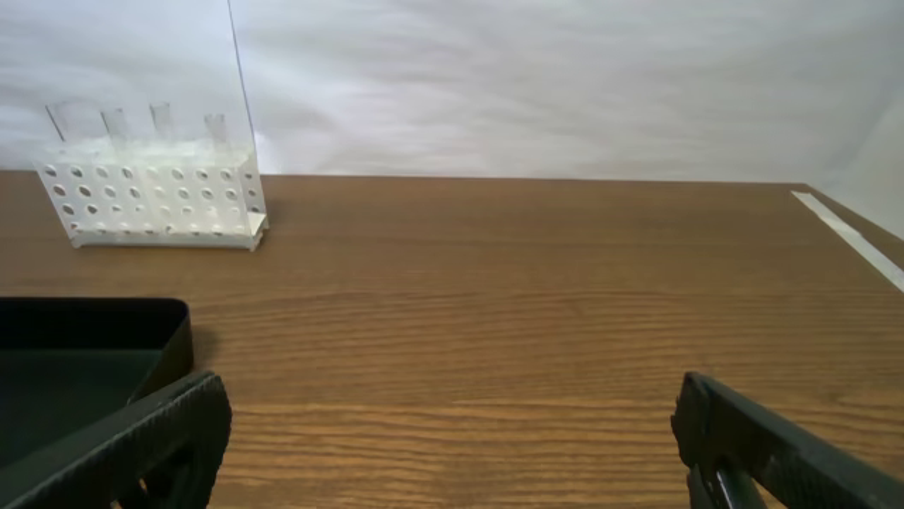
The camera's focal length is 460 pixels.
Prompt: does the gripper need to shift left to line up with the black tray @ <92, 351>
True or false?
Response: True

